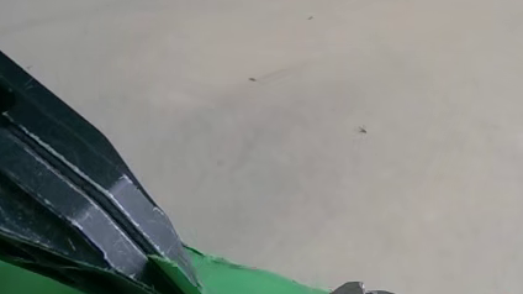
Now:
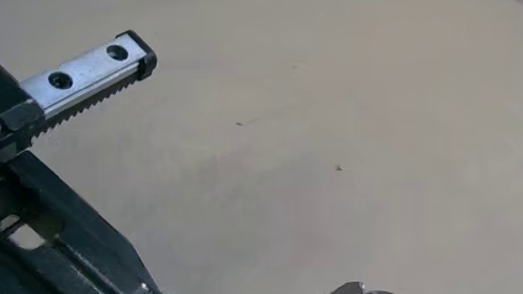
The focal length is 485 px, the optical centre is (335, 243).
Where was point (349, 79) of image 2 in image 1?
[376, 30]
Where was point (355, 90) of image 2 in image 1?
[383, 42]
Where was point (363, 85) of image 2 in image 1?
[391, 37]
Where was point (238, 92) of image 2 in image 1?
[250, 42]
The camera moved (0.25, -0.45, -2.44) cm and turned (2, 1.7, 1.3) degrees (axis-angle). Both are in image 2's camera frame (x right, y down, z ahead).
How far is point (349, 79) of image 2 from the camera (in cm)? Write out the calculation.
Same point in image 1: (376, 30)
Lens distortion: small
With the camera's turn undone = (376, 30) rotated by (-2, -1.7, -1.3) degrees = (356, 50)
Parallax in y = 50 - 79 = -29 px
Pixels from centre = 50 - 243 = -193 px
Depth = (focal length * move down - pixels from centre * move ahead) / parallax = (485 * (-0.45) - (-193) * (-2.44)) / (-29) = (-218.25 - 470.92) / (-29) = -689.17 / (-29) = 23.8 cm
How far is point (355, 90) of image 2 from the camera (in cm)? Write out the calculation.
Same point in image 1: (383, 42)
Lens distortion: small
With the camera's turn undone = (383, 42) rotated by (-2, -1.7, -1.3) degrees = (364, 61)
Parallax in y = 61 - 90 = -29 px
Pixels from centre = 61 - 243 = -182 px
Depth = (focal length * move down - pixels from centre * move ahead) / parallax = (485 * (-0.45) - (-182) * (-2.44)) / (-29) = (-218.25 - 444.08) / (-29) = -662.33 / (-29) = 22.8 cm
